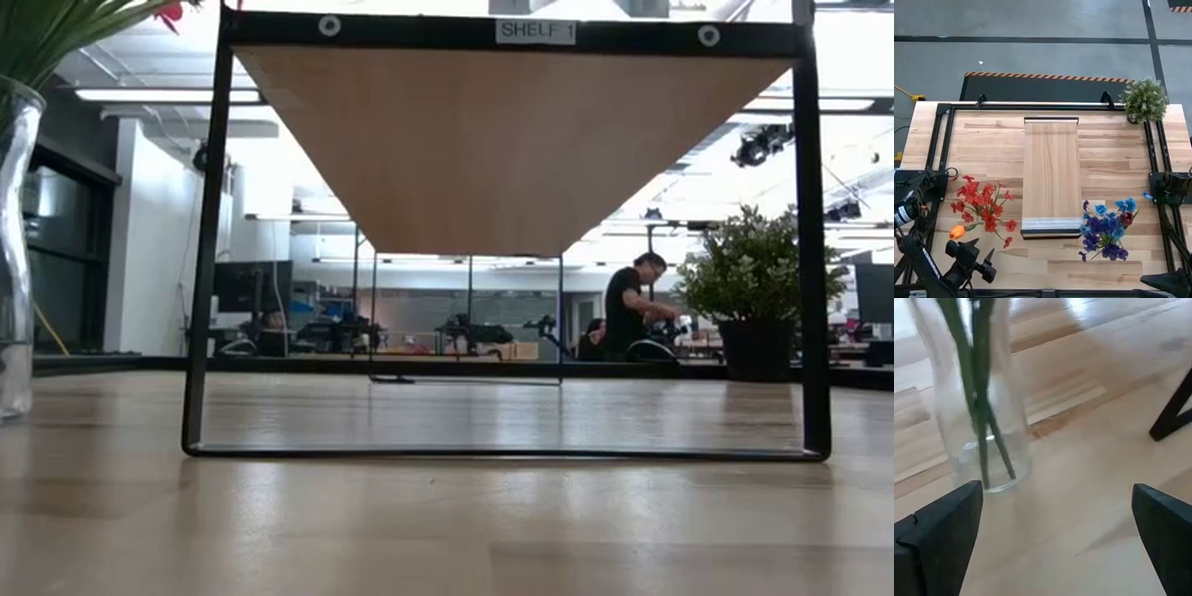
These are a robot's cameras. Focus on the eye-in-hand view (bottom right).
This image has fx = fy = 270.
Please give distance of the point at x=1118, y=482 from the point at x=1173, y=455.
A: 13 millimeters
B: 53 millimeters
C: 107 millimeters
D: 26 millimeters
Answer: B: 53 millimeters
Say the depth of the point at x=1068, y=345.
A: 279 millimeters
B: 1843 millimeters
C: 523 millimeters
D: 982 millimeters
Answer: A: 279 millimeters
For this image, is the camera closer to the point at x=1005, y=522 or not, when compared with the point at x=1173, y=455?
A: Yes
B: No
Answer: A: Yes
Tell me the distance between the point at x=1005, y=522 and the point at x=1092, y=539.
A: 142 millimeters
B: 91 millimeters
C: 58 millimeters
Answer: C: 58 millimeters
